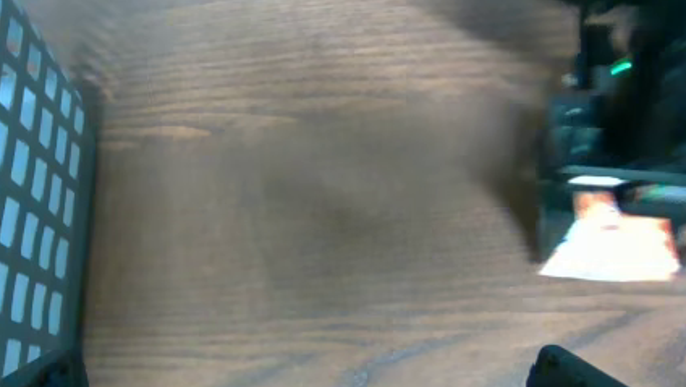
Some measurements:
**How far back from the lens is the point at (338,222) in inches? Round it.**
16 inches

**What's the depth of the point at (444,319) in this frame in inches? Round it.**
14 inches

**Distance from camera to the point at (432,201): does it exceed 20 inches? Write 1 for yes and 0 for no.**
0

**Note to self: check how much farther the point at (233,109) is from the camera than the point at (455,382). Answer in inches. Round it.**
4 inches

**Need depth of the point at (120,251) from the camera. Answer in inches. Round it.**
16 inches

**camera to the point at (233,196) distance pls
Answer in inches. Round it.**
16 inches

